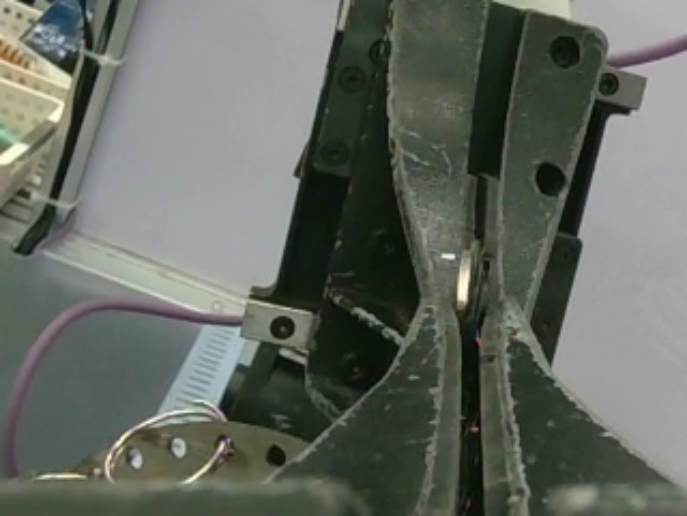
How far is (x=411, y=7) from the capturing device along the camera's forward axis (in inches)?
8.13

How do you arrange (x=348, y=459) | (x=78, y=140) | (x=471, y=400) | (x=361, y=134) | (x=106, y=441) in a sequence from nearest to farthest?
1. (x=348, y=459)
2. (x=471, y=400)
3. (x=361, y=134)
4. (x=106, y=441)
5. (x=78, y=140)

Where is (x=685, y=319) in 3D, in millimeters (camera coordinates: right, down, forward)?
(339, 61, 881)

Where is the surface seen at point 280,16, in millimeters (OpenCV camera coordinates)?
(-52, -209, 808)

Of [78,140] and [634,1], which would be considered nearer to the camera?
[634,1]

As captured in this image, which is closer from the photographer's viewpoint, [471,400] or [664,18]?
[471,400]

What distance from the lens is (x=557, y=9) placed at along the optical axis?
0.748 ft

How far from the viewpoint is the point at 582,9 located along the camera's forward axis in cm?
77.7

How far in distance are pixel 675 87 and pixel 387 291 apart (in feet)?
2.17

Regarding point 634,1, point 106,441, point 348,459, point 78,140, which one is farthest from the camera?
point 78,140

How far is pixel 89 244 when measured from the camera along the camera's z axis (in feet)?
2.96

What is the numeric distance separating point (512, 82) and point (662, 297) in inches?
28.60

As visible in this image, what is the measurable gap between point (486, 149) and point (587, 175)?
4.5cm

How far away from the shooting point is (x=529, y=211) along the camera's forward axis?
195mm

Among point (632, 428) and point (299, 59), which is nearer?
point (299, 59)

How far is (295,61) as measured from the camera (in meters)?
0.82

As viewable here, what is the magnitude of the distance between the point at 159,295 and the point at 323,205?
0.65 metres

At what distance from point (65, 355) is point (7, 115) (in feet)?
1.02

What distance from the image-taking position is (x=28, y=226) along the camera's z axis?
2.857 feet

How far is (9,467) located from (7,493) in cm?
62.5

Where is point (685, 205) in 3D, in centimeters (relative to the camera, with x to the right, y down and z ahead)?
(32.3, -4.9, 83.6)

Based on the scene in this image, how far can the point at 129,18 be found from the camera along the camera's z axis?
808mm

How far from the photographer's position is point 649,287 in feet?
2.86
